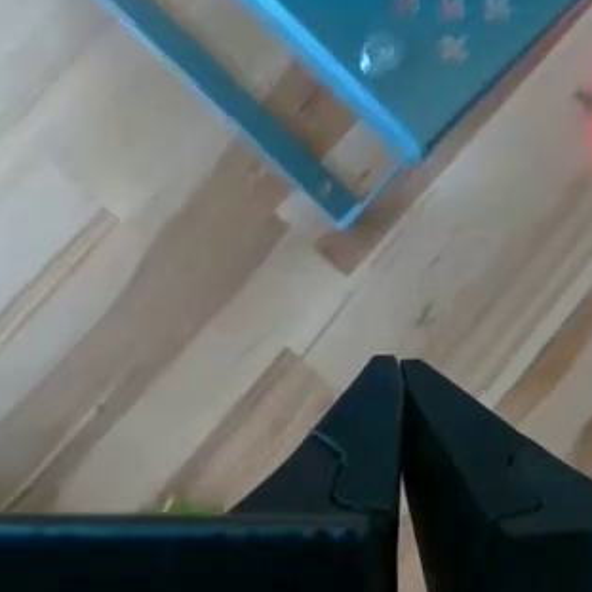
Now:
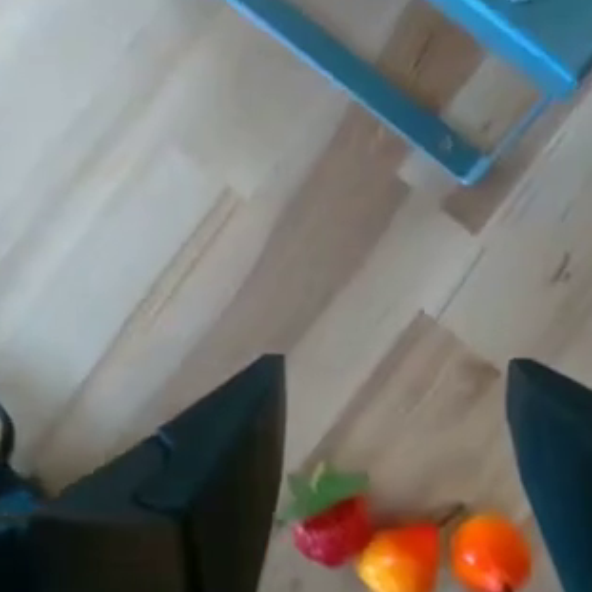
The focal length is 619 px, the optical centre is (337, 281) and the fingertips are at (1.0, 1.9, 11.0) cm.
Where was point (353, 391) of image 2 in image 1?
[213, 424]
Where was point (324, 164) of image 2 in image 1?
[204, 195]
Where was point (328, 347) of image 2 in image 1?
[193, 378]
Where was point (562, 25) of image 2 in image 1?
[414, 99]
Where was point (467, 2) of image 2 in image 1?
[326, 67]
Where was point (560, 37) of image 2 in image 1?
[411, 109]
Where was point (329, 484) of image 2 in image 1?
[181, 510]
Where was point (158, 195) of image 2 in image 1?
[27, 209]
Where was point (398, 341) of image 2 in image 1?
[262, 377]
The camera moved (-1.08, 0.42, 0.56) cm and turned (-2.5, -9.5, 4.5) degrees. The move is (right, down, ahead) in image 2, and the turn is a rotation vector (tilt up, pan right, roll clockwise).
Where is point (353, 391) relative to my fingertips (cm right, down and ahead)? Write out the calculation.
Same point in image 1: (213, 424)
Lens distortion: small
Corrected for the turn = (213, 424) rotated by (2.5, 9.5, -4.5) degrees = (328, 399)
Disparity in x = 328 - 353 = -25 px
Pixels from centre = 328 - 337 = -9 px
Depth = (focal length * move right - pixels from centre * move ahead) / disparity = (619 * (-1.08) - (-9) * 0.56) / (-25) = (-668.52 - (-5.04)) / (-25) = -663.48 / (-25) = 26.5 cm
Right of the camera = (x - centre x) * depth / focal length = (353 - 337) * 26.5 / 619 = 0.7 cm
Down from the camera = (y - centre y) * depth / focal length = (391 - 281) * 26.5 / 619 = 4.7 cm
From the fingertips = (right, down, depth) - fingertips = (0.7, 4.7, 26.5) - (1.0, 1.9, 11.0) = (-0.3, 2.8, 15.5) cm
If I closed now, would that point be between the fingertips? no
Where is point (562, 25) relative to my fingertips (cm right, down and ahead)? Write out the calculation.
Same point in image 1: (414, 99)
Lens distortion: small
Corrected for the turn = (414, 99) rotated by (2.5, 9.5, -4.5) degrees = (507, 53)
Disparity in x = 507 - 562 = -55 px
Pixels from centre = 507 - 337 = 170 px
Depth = (focal length * move right - pixels from centre * move ahead) / disparity = (619 * (-1.08) - 170 * 0.56) / (-55) = (-668.52 - 95.2) / (-55) = -763.72 / (-55) = 13.9 cm
Right of the camera = (x - centre x) * depth / focal length = (562 - 337) * 13.9 / 619 = 5.1 cm
Down from the camera = (y - centre y) * depth / focal length = (25 - 281) * 13.9 / 619 = -5.7 cm
From the fingertips = (right, down, depth) - fingertips = (5.1, -5.7, 13.9) - (1.0, 1.9, 11.0) = (4.1, -7.6, 2.9) cm
If I closed now, would that point be between the fingertips? no
